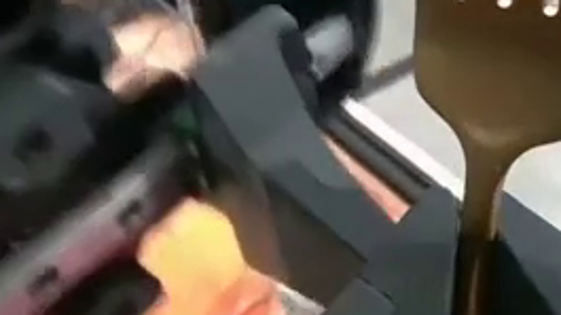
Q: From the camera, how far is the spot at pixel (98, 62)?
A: About 6.2in.
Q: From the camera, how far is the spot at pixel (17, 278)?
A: About 5.9in.
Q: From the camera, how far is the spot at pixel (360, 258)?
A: About 5.1in.
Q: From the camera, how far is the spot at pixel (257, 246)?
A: About 6.7in.
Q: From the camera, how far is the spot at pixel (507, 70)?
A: About 3.5in.
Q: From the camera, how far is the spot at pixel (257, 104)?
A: About 5.8in.
